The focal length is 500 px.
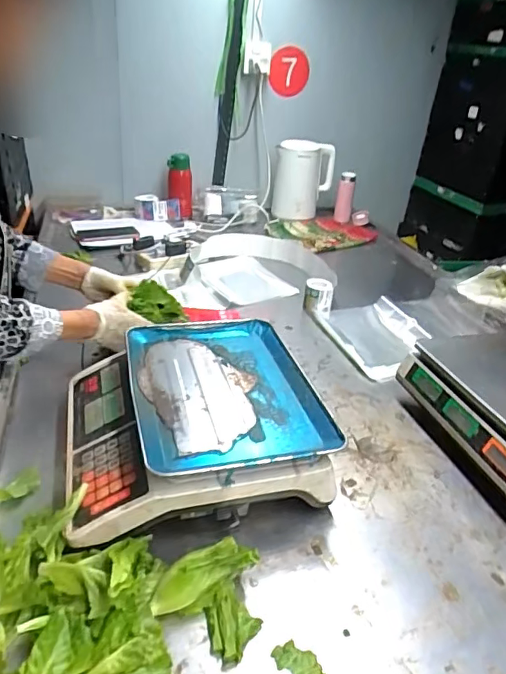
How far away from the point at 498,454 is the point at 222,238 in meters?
0.947

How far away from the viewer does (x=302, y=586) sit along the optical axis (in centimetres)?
55.8

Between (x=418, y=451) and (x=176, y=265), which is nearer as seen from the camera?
(x=418, y=451)

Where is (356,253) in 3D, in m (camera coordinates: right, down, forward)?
(0.334, -0.270, 1.617)

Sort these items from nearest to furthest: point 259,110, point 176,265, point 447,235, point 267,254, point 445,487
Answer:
point 445,487 → point 176,265 → point 267,254 → point 259,110 → point 447,235

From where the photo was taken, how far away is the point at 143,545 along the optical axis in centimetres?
54.3

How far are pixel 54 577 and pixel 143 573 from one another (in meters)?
0.088

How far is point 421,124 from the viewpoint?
1949mm

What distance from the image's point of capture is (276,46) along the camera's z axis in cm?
165.8

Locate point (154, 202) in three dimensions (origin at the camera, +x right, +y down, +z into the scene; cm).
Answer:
(-31.7, -43.6, 162.8)

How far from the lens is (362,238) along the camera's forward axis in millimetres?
1632

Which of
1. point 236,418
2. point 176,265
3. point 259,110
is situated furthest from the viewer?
point 259,110

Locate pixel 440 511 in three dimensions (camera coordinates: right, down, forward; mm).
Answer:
(247, 230, 663)

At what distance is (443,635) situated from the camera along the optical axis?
51.6cm

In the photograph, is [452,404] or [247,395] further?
[452,404]

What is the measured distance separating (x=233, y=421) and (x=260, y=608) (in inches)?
8.17

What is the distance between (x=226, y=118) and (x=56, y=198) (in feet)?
2.037

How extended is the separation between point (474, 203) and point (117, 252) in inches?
49.31

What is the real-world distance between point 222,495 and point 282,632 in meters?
0.148

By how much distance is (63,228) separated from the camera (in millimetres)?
1608

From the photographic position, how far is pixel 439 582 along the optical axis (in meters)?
0.569

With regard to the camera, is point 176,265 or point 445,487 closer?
point 445,487

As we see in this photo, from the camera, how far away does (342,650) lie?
1.633ft
